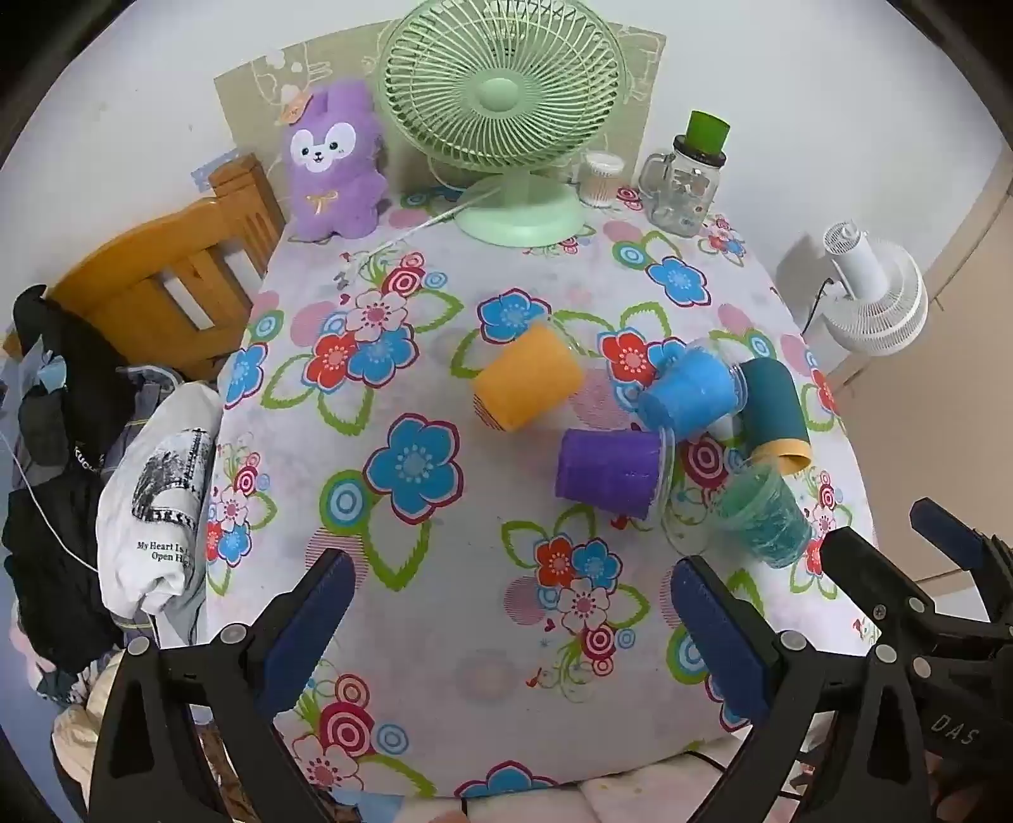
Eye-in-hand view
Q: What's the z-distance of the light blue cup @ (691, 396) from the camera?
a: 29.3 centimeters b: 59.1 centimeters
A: a
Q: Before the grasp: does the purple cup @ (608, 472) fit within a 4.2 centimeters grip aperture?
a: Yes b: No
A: b
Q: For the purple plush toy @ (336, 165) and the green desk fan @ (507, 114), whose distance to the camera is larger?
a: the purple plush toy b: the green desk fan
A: a
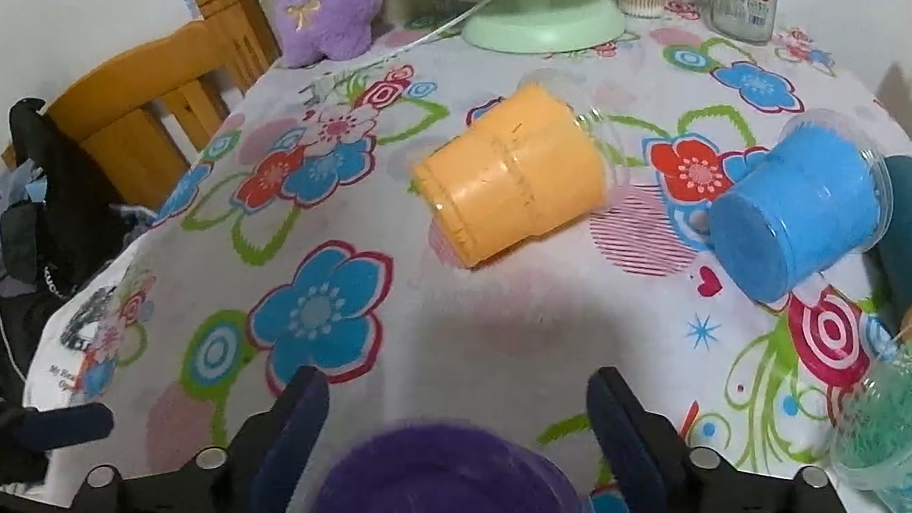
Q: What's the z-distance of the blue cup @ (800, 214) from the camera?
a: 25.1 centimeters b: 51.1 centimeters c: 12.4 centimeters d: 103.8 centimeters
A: c
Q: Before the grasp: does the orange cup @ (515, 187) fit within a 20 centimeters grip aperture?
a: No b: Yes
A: b
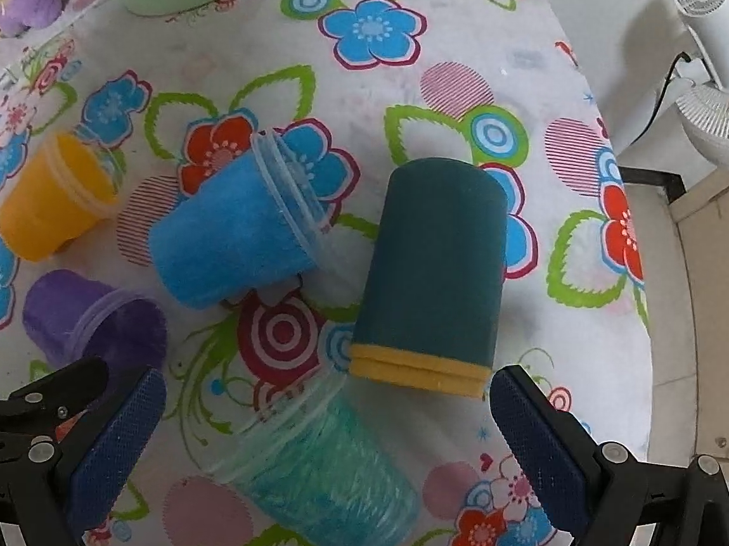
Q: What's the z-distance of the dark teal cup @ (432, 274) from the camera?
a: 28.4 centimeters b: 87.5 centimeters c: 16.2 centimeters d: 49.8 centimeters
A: c
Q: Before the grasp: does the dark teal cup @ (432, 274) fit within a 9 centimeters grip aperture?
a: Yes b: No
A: a
